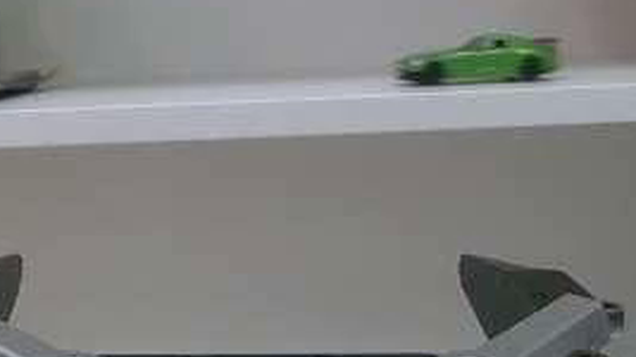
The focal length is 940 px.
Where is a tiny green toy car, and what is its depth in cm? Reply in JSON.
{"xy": [494, 55], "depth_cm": 48.0}
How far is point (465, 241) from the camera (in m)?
0.680
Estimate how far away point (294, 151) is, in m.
0.683
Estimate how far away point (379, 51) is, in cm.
68.1
